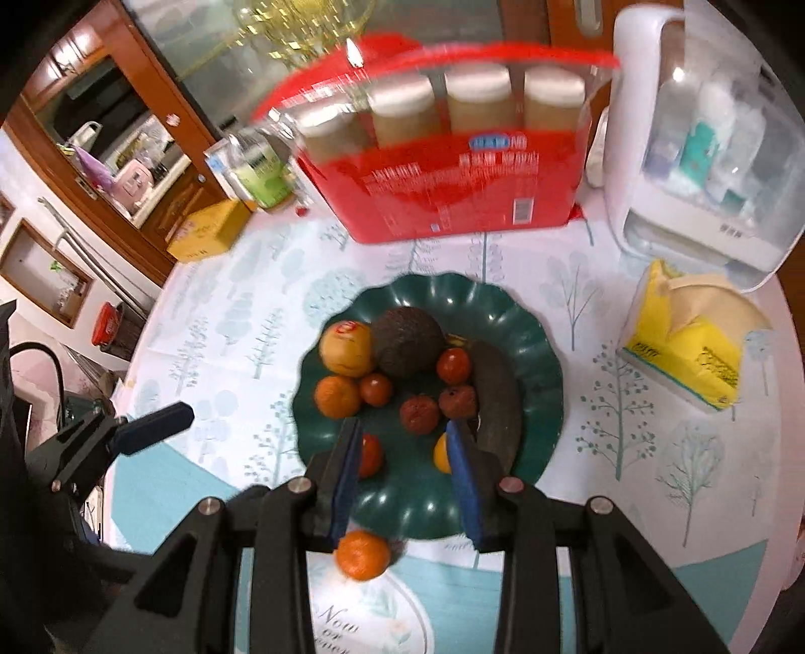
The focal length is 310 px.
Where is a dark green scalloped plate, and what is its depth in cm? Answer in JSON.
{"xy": [409, 500], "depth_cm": 23.4}
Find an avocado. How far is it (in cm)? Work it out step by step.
Pixel: (406, 337)
Endpoints: (372, 344), (444, 339)
Size in pixels = √((444 - 372)² + (344 - 339)²) = 72 px
Actual size ≈ 5.8 cm
Distance from the camera = focal length × actual size / size in pixels = 310 × 5.8 / 72 = 25.0 cm
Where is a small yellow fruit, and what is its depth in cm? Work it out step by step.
Pixel: (345, 346)
Endpoints: (342, 321), (348, 376)
Size in pixels = √((348 - 342)² + (376 - 321)²) = 55 px
Actual size ≈ 4.9 cm
Distance from the camera = focal length × actual size / size in pixels = 310 × 4.9 / 55 = 27.6 cm
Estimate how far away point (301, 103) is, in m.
0.198
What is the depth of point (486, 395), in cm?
23.1
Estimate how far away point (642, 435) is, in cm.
20.7
